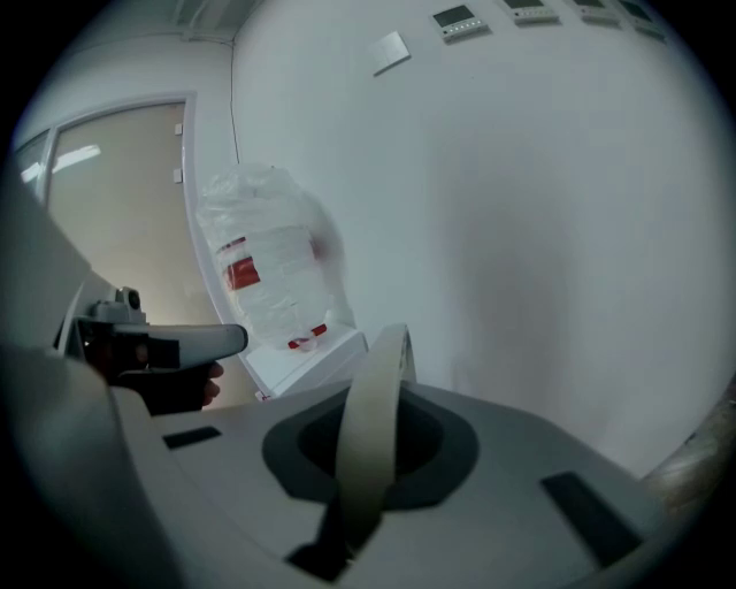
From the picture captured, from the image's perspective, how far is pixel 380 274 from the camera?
38.8 cm

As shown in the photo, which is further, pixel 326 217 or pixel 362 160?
pixel 326 217

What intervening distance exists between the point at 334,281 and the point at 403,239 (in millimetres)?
249

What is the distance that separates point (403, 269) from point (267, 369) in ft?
1.333

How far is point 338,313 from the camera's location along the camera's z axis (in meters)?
0.534

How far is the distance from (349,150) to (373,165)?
0.076 metres

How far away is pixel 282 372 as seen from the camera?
362 millimetres

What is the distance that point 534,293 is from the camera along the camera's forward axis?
0.215 metres

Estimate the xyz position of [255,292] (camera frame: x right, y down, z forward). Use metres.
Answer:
(-0.251, 0.002, 0.332)

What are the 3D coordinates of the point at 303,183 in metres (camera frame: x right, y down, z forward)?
(-0.194, -0.303, 0.419)

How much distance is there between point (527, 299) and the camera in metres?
0.225

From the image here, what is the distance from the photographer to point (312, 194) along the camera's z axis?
0.416 m

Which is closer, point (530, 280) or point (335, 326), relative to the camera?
point (530, 280)

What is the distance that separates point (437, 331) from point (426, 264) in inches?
5.88

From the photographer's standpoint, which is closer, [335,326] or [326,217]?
[326,217]

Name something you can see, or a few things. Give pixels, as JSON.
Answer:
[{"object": "handle", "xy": [370, 436]}]

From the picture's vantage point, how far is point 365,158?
0.295 meters

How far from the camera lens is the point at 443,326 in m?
0.340
